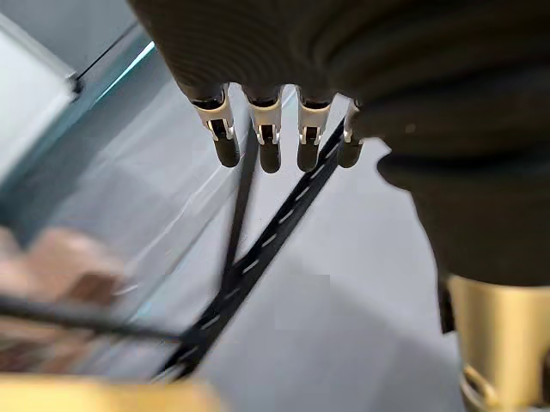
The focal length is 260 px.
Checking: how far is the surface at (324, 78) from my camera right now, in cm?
around 7 centimeters

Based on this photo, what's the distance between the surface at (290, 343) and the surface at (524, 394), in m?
around 0.67 meters

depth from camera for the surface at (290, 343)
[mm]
around 662 millimeters

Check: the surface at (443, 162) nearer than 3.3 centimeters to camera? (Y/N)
N

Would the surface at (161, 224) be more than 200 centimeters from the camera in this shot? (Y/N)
N

